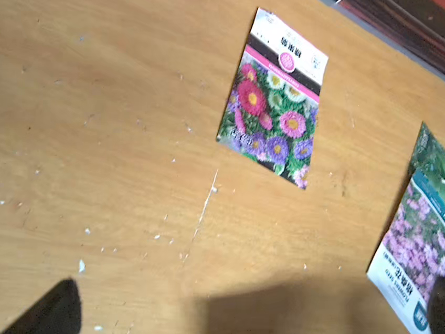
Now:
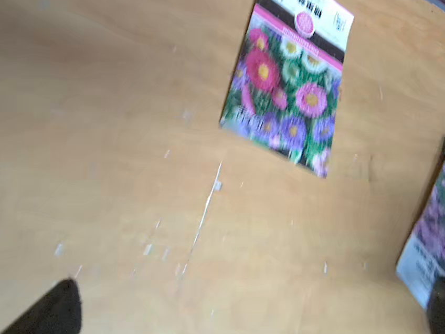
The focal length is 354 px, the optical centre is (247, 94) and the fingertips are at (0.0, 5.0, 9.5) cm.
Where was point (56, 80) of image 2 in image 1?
[88, 97]
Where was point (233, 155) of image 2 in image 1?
[227, 166]
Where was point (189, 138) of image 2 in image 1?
[191, 150]
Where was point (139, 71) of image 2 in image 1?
[153, 93]
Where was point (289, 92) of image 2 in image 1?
[274, 117]
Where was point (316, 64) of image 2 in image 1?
[296, 95]
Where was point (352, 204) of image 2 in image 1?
[328, 214]
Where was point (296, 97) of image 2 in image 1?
[280, 121]
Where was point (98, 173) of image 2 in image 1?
[119, 172]
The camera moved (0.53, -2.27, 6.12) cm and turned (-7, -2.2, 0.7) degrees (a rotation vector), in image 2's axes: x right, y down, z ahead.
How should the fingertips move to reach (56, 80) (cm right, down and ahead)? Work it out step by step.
In image 1: (88, 97)
Lens distortion: small
With the camera's turn undone = (88, 97) rotated by (7, 2.2, -0.7) degrees = (103, 56)
Shift in x = 103 - 56 = 47 px
Pixels from centre = 103 - 247 = -144 px
Depth = (focal length * move right - pixels from centre * move ahead) / shift = (354 * 0.53 - (-144) * 6.12) / 47 = (187.62 - (-881.28)) / 47 = 1068.9 / 47 = 22.7 cm
Right of the camera = (x - centre x) * depth / focal length = (56 - 247) * 22.7 / 354 = -12.2 cm
Down from the camera = (y - centre y) * depth / focal length = (80 - 94) * 22.7 / 354 = -0.9 cm
From the fingertips = (right, down, depth) - fingertips = (-12.2, -0.9, 22.7) - (0.0, 5.0, 9.5) = (-12.2, -5.9, 13.2) cm
Would closing now pinch that exact spot? no
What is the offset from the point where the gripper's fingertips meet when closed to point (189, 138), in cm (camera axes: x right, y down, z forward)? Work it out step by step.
In image 1: (191, 150)
Lens distortion: small, but non-square pixels can throw off triangulation
Depth: about 25.9 cm
Right of the camera: about -4.2 cm
Down from the camera: about 3.0 cm
From the fingertips = (right, down, depth) - fingertips = (-4.2, 3.0, 25.9) - (0.0, 5.0, 9.5) = (-4.2, -2.0, 16.4) cm
Would closing now pinch that exact spot? no
